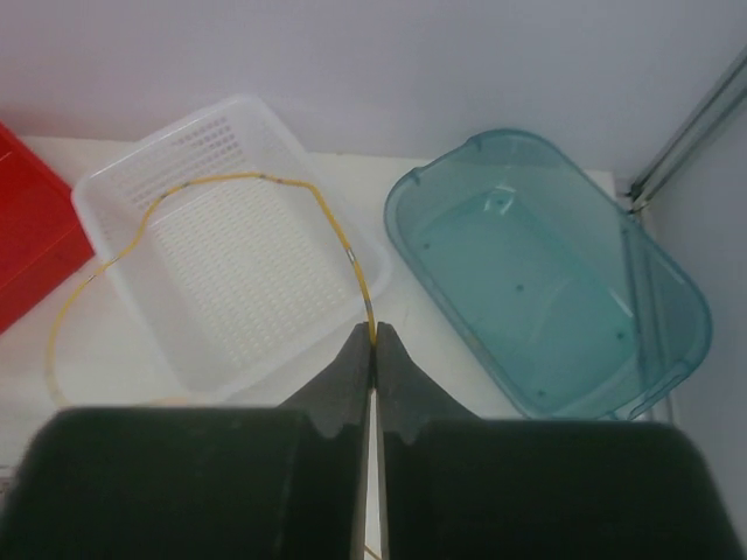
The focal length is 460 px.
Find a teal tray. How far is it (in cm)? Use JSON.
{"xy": [574, 309], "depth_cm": 58.3}
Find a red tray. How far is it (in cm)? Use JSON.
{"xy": [27, 232], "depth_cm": 65.6}
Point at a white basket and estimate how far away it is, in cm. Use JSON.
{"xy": [237, 279], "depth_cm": 60.4}
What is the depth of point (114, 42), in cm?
55.5
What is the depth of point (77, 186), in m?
0.55
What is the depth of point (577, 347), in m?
0.56
